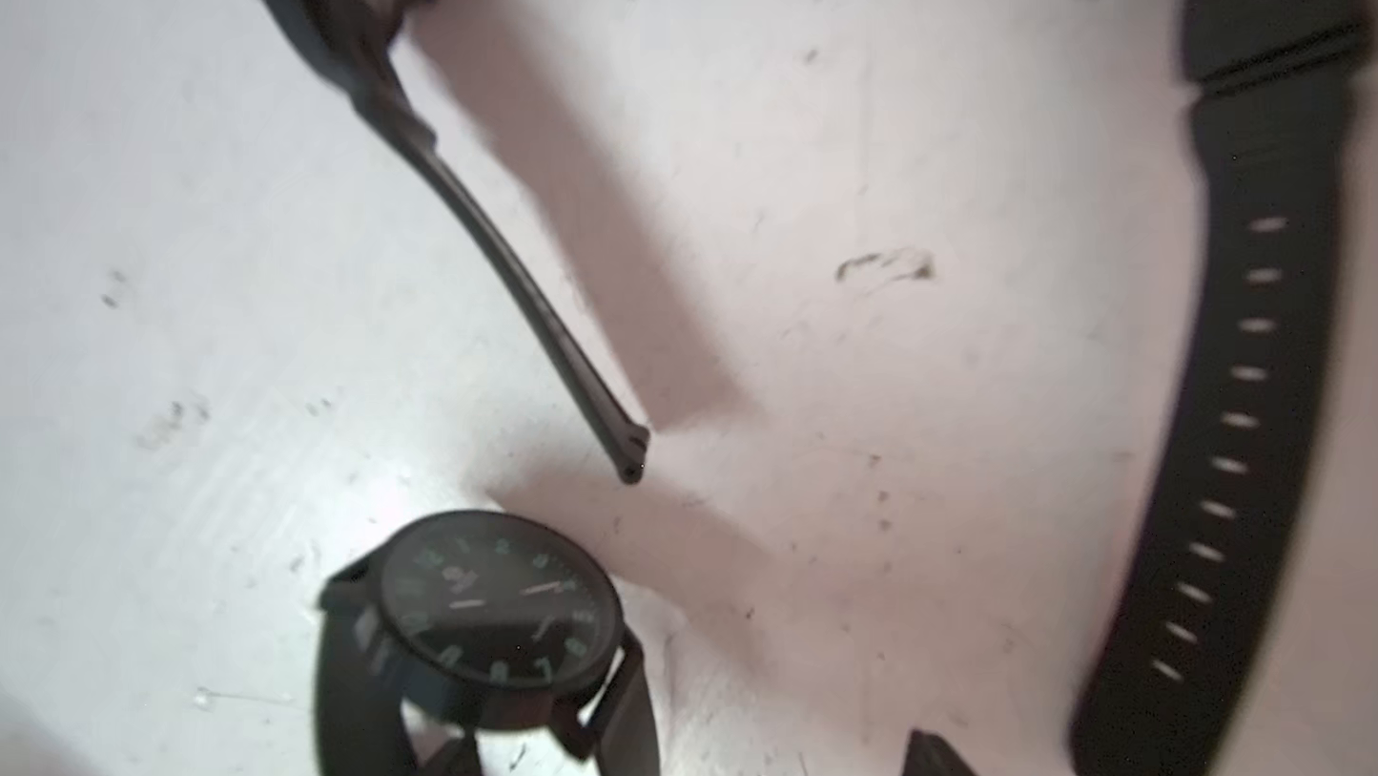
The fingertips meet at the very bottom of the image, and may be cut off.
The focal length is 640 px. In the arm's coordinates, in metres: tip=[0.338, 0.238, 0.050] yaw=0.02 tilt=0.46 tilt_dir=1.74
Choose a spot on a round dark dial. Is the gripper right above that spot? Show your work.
Round dark dial: at (500, 605)
Spot straight below the gripper: (716, 683)
Error right in the picture ~ -0.033 m
Error up in the picture ~ 0.023 m
Picture right, in the arm's axes = (cos(yaw), sin(yaw)) = (cos(0.02), sin(0.02)) = (1.000, 0.020)
Picture up, in the arm's axes = (-sin(yaw), cos(yaw)) = (-0.020, 1.000)
Move = error right * picture right + error up * picture up = -0.033 * (1.000, 0.020) + 0.023 * (-0.020, 1.000) = (-0.033, 0.022) m
Goal = tip + move = (0.338, 0.238) + (-0.033, 0.022) = (0.305, 0.260) m
Distance to move = sqrt((-0.033)**2 + 0.022**2) = 0.040 m
Lined up (within 0.02 m)? 0.040 >= 0.02, so no
